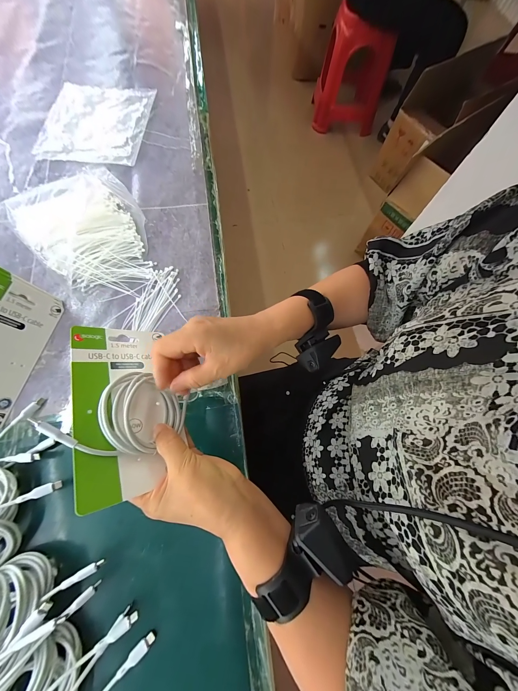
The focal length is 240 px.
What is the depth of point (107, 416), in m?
0.23
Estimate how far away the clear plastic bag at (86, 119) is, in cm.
49.3
